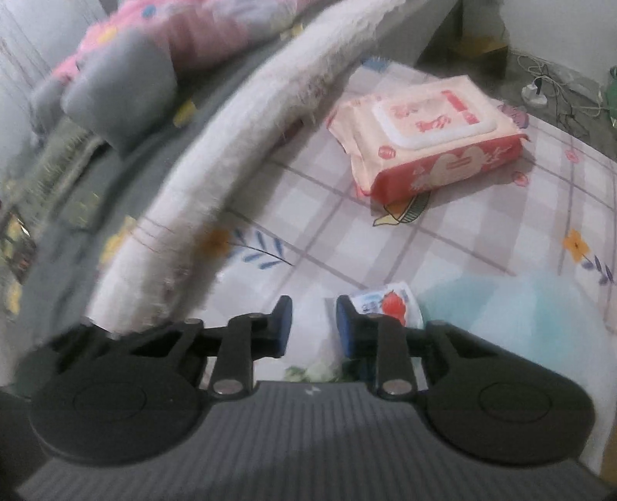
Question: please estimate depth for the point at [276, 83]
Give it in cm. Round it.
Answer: 29 centimetres.

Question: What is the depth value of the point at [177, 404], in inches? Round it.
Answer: 2 inches.

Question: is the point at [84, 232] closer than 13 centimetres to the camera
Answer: No.

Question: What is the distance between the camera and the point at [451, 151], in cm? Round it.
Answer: 20 centimetres.

